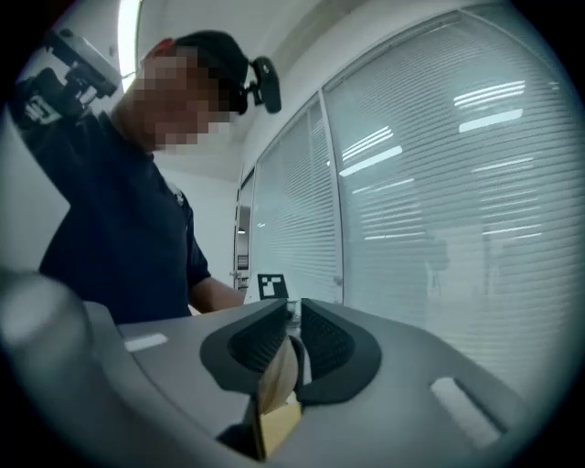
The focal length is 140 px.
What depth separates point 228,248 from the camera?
2.301 metres

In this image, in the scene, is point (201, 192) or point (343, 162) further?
point (201, 192)

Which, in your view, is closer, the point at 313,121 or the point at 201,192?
the point at 313,121

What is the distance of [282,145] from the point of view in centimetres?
127.9

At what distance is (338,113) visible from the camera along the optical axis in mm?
677

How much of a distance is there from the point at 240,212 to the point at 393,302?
2403 mm

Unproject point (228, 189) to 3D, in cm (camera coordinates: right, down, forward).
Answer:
(-123.4, -80.6, 239.8)

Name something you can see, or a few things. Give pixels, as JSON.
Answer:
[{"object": "tan strip", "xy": [277, 375]}]

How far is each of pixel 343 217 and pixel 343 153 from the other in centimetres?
34.2

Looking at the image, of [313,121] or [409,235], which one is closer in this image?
[409,235]

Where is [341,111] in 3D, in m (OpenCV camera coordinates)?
(0.298, -0.754, 0.666)

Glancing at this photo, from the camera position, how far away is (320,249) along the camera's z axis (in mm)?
689

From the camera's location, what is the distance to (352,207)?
0.558 meters

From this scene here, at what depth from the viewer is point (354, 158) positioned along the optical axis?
0.574 metres

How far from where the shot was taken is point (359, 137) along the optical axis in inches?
21.81

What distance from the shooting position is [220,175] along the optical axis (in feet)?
7.689

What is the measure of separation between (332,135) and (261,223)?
1.050 m

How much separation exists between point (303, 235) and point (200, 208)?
218.9 cm
